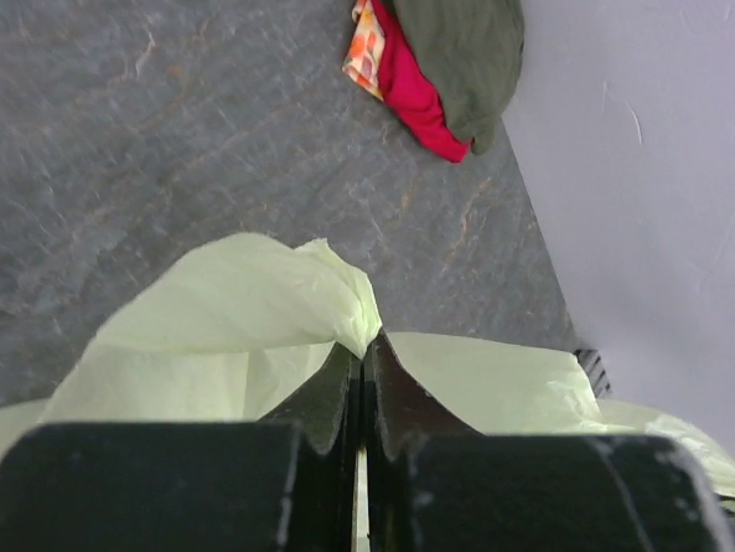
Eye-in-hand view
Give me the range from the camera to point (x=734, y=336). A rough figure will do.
71 cm.

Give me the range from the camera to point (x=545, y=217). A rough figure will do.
79 cm.

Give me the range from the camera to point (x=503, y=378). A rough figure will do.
37 cm.

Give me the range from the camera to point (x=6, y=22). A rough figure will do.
34 cm.

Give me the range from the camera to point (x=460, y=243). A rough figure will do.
65 cm.

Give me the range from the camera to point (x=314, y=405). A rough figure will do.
9 cm.

